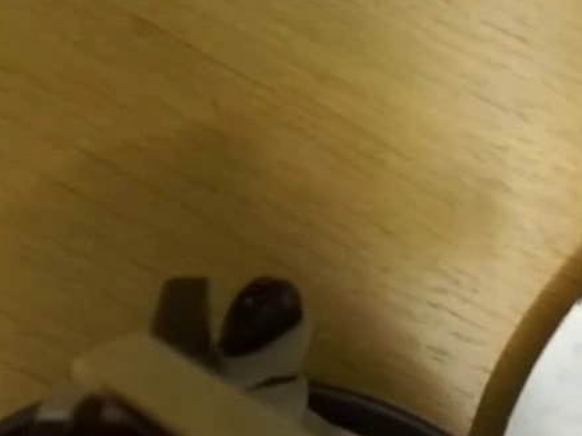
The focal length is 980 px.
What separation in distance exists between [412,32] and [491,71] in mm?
22

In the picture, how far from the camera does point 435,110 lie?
24.4 cm

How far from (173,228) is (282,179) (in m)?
0.030

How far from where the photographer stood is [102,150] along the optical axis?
240 millimetres

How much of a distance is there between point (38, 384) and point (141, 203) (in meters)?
0.052

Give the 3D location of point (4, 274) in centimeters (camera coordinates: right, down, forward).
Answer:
(-7.0, 1.4, 24.2)

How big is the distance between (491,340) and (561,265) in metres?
0.026

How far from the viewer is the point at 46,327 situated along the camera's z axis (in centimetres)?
24.4

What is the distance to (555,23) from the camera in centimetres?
24.3

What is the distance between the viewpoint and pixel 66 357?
9.67 inches

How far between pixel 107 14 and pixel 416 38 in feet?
0.249

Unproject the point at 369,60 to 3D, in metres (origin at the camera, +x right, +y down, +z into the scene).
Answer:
(0.020, -0.039, 0.241)

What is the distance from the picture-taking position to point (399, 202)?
247mm

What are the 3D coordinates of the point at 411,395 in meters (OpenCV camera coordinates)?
(0.031, 0.045, 0.254)

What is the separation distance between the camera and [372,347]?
0.251 meters

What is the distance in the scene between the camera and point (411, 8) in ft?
0.788

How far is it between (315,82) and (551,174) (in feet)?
0.212

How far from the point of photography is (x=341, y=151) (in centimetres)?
24.4
